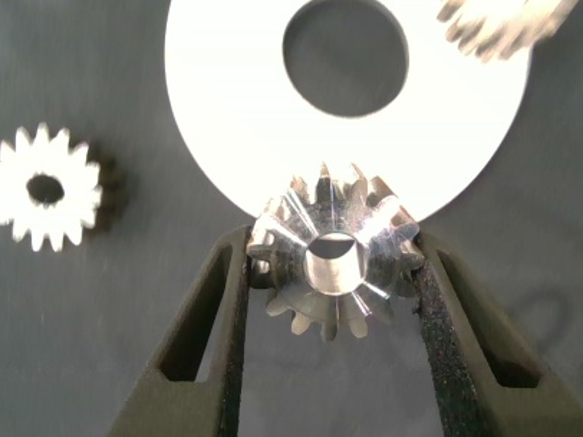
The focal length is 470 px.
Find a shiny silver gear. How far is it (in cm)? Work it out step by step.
Pixel: (338, 214)
Opposite edges: (271, 314), (397, 196)
Apparent size = √((397 - 271)² + (314 - 196)²) = 173 px
True size ≈ 4.2 cm
Distance = focal length · true size / apparent size = 470 · 4.2 / 173 = 11.4 cm
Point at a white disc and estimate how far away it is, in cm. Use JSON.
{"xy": [260, 137], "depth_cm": 18.3}
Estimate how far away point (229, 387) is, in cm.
7.9
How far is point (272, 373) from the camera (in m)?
0.21
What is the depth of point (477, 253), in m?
0.20
